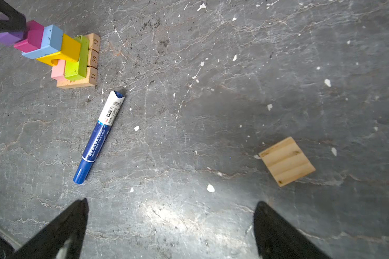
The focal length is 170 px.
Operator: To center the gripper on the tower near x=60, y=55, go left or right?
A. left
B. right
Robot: A. left
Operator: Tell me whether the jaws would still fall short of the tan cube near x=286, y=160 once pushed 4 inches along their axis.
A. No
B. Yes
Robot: A. No
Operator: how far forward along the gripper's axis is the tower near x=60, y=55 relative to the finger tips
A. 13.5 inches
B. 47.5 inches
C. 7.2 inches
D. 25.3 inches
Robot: C. 7.2 inches
